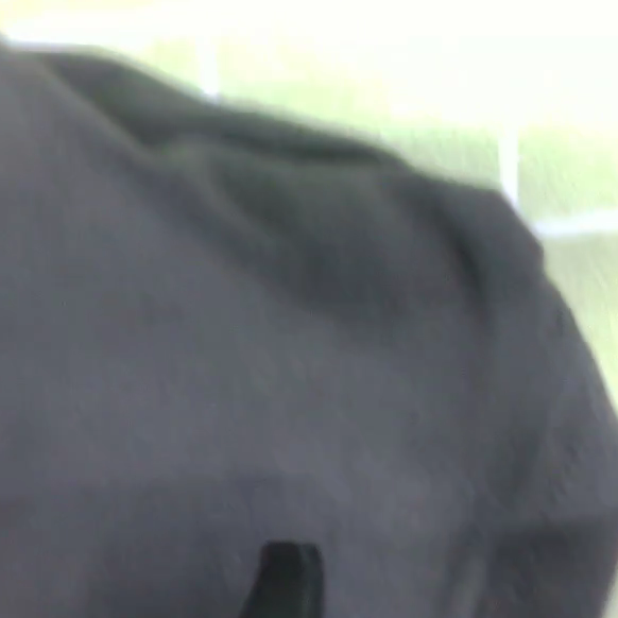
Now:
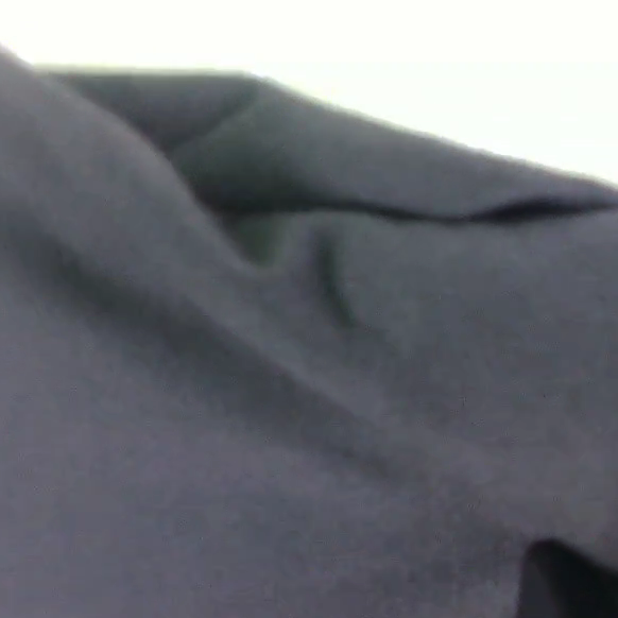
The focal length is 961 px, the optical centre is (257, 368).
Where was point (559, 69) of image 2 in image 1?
out of view
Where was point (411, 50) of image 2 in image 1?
out of view
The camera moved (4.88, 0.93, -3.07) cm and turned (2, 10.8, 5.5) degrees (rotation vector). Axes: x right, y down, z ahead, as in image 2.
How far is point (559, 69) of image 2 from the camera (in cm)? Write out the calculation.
Match in image 1: out of view, so can't triangulate
Depth by eye ≈ 20.1 cm
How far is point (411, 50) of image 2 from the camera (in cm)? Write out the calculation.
Match in image 1: out of view, so can't triangulate
Depth by eye ≈ 19.2 cm
